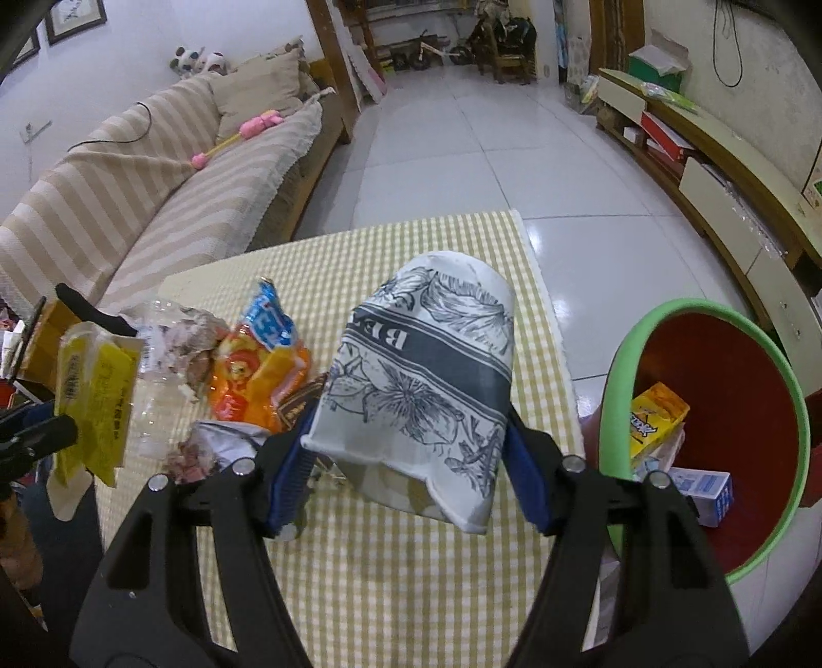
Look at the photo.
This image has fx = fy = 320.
Would it be wrong to say the part of the bin located at (617, 411) is in the right half of the picture?
No.
Turning the image 90 degrees counterclockwise, in which half would the yellow carton located at (658, 416) land, bottom or top?
Top.
Would the bin located at (617, 411) sit on the right once the photo is rotated through 180 degrees?
No.
